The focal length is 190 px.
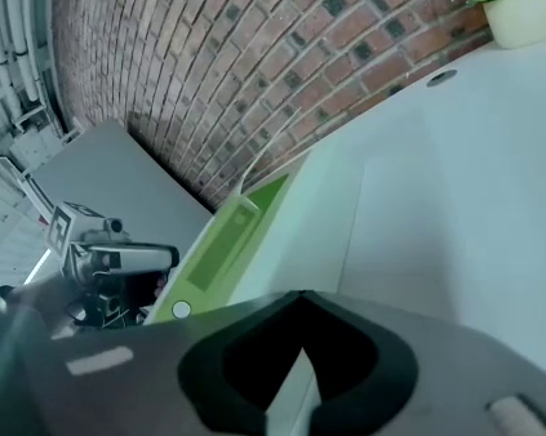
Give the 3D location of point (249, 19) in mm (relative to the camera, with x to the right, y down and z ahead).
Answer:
(-74, -470, 333)

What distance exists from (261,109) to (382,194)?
1.577 feet

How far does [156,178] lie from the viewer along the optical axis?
0.895 meters

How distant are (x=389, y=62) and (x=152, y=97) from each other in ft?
2.838

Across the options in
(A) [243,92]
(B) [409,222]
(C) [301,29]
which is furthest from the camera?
(A) [243,92]

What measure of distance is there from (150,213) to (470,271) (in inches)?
40.52

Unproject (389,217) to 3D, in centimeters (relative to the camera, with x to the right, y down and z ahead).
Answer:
(10.2, 0.1, 15.3)

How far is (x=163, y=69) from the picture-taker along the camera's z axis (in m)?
0.543

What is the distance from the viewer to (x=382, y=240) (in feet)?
0.477

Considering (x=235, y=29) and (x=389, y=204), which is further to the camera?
(x=235, y=29)

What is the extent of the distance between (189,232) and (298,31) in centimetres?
91.4

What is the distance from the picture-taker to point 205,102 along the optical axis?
23.10 inches

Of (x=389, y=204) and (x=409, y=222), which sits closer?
(x=409, y=222)

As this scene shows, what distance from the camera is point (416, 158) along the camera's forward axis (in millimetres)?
167

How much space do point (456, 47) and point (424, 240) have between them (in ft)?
1.420

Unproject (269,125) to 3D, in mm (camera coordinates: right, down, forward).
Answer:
(-17, -281, 555)

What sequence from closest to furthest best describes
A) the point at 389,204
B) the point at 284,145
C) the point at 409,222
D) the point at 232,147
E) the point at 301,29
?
the point at 409,222 < the point at 389,204 < the point at 301,29 < the point at 284,145 < the point at 232,147

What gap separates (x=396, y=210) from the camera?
150 mm

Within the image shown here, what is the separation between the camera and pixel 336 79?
36.9 cm

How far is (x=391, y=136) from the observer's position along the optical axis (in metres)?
0.231

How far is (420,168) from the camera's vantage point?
15.5 centimetres

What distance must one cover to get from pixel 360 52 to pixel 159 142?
96.9 centimetres

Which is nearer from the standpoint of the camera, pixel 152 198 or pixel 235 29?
pixel 235 29
